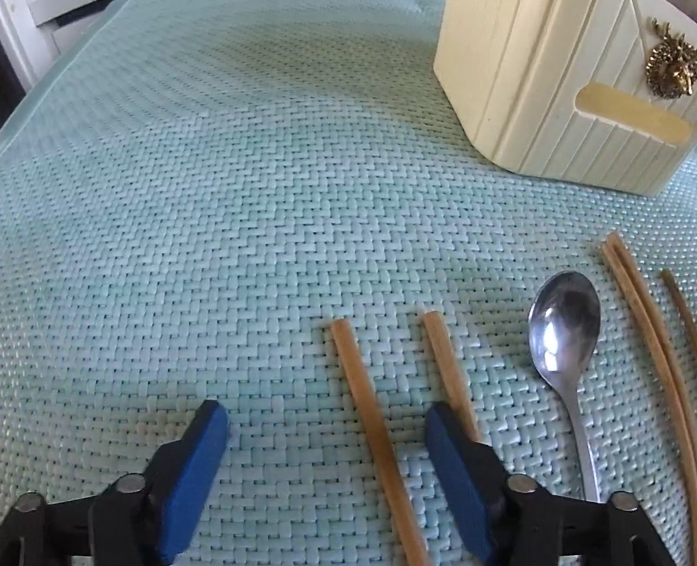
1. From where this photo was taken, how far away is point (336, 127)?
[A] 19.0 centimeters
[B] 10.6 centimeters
A
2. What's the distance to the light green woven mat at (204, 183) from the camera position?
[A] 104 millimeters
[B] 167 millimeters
B
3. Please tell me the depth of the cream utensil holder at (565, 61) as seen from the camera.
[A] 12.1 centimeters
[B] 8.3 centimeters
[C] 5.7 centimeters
A
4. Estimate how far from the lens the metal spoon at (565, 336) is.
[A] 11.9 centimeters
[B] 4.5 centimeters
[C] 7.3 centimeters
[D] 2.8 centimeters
A
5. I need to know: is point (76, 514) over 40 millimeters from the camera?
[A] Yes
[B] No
A
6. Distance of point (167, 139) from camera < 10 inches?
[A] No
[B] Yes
B
